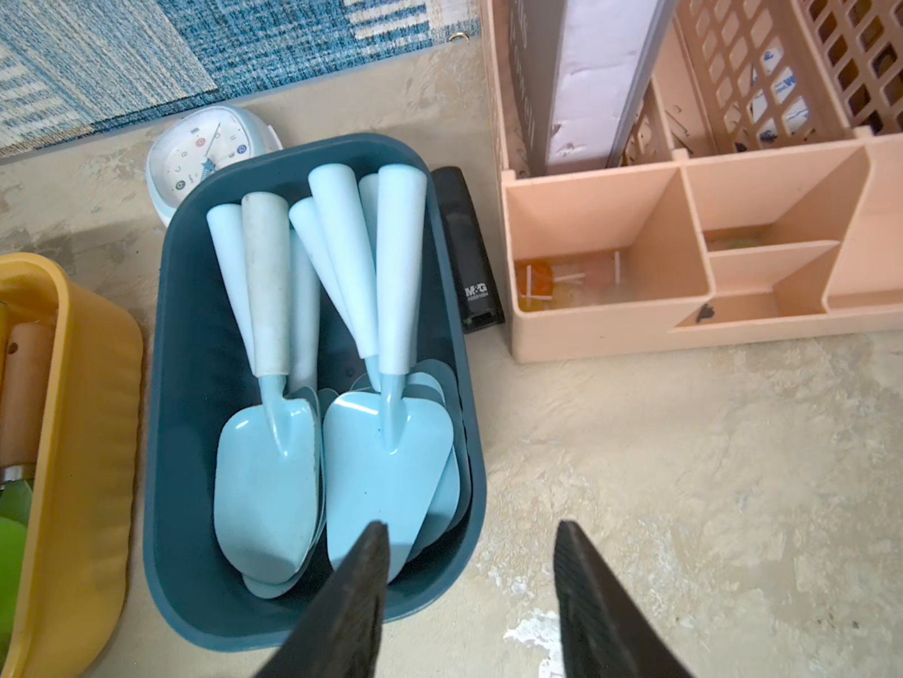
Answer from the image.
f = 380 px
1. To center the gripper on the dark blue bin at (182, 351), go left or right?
left
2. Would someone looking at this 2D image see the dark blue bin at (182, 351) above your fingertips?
yes
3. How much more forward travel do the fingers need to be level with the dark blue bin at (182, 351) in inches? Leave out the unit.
5.0
